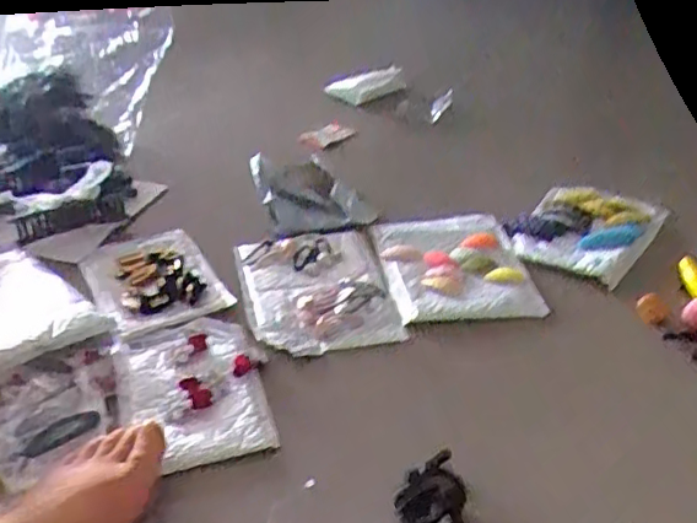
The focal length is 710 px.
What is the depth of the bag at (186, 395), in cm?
63.3
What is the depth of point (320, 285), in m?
0.757
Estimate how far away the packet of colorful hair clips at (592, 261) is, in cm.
87.3
